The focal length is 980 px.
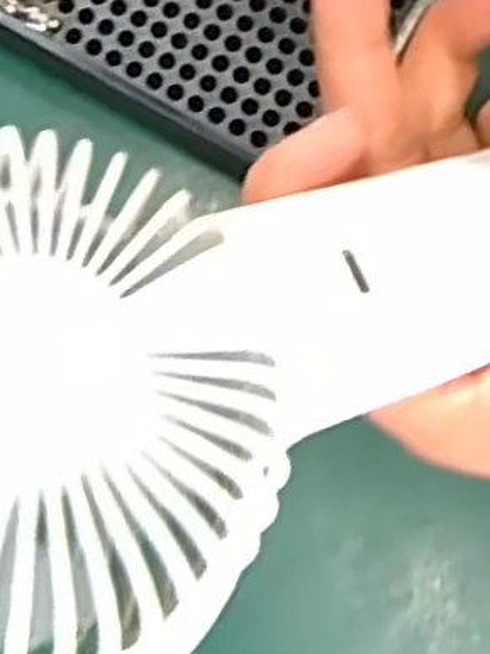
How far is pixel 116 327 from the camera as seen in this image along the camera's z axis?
13.8 cm

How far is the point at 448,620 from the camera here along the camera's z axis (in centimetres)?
24.0

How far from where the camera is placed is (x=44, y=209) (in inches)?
5.64

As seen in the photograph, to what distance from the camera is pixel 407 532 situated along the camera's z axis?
243mm

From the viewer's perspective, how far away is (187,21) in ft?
0.793

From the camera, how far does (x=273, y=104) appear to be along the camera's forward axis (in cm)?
23.9

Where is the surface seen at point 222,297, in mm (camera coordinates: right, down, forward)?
(-3, -5, 147)

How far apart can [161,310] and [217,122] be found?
10.8 centimetres

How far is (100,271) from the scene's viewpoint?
5.54 inches

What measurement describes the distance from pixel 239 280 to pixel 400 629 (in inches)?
5.01

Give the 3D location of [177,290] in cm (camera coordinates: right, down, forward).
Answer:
(-1.0, -0.6, 14.4)

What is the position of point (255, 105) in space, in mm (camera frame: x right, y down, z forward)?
(2, -55, 239)

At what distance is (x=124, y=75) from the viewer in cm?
24.1

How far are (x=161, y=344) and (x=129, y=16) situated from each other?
132mm

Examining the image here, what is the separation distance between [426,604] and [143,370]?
0.132 m

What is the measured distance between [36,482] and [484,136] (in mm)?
130

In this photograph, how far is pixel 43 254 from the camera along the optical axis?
13.8 cm
